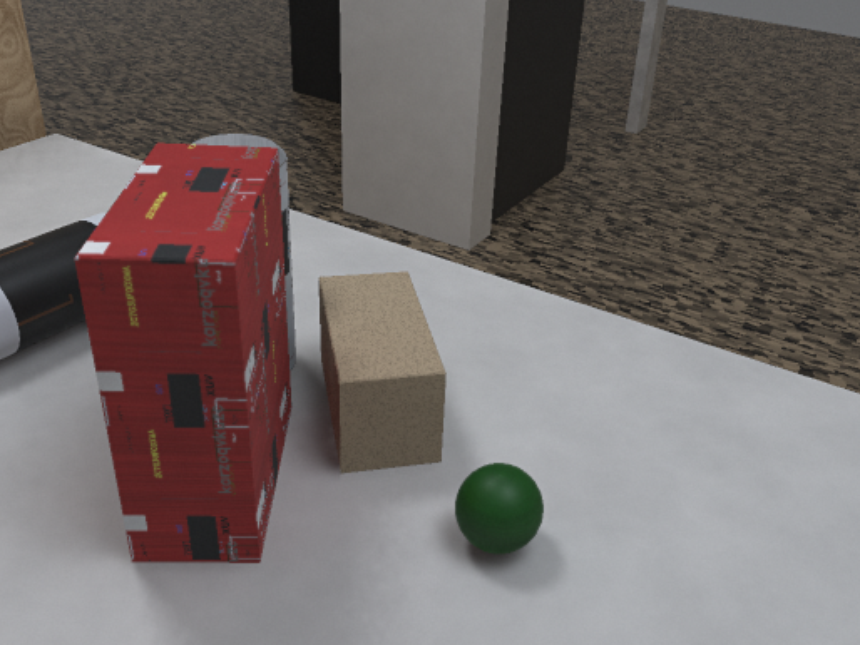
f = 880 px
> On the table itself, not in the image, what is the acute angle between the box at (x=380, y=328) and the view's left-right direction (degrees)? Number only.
79
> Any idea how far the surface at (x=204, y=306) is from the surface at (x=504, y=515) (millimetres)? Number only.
154
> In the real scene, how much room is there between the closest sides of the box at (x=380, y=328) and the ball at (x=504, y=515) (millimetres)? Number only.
38
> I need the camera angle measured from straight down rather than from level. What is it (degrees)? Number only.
58
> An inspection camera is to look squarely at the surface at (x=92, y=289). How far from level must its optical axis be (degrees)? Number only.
0
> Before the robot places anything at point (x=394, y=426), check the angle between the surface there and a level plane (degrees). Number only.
90
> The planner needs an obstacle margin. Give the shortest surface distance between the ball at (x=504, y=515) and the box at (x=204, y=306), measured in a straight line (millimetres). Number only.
85
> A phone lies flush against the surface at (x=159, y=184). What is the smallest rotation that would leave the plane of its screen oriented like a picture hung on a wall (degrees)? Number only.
90
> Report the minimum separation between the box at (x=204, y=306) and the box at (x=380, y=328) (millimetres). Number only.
20
